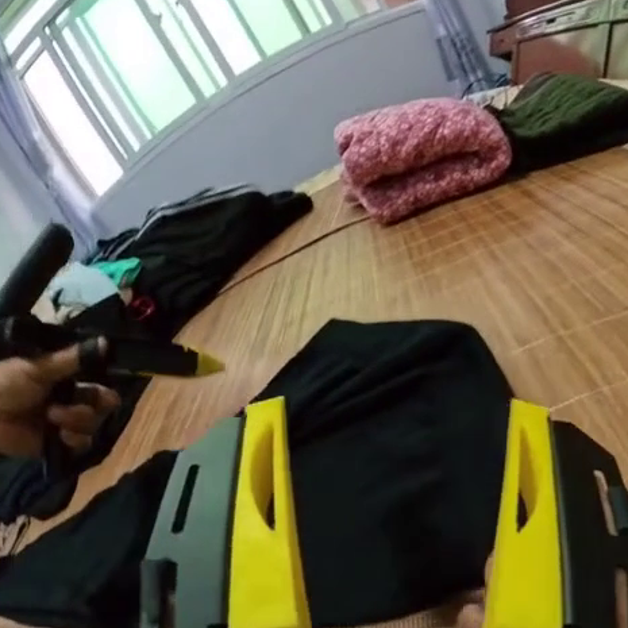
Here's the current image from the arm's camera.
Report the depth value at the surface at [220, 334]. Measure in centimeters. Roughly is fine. 77
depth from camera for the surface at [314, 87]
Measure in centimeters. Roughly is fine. 226
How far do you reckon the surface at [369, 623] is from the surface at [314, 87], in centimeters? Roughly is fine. 266
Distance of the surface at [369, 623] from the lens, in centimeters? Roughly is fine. 17
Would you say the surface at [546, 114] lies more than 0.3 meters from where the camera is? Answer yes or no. yes
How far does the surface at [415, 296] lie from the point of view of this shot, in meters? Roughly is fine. 0.47
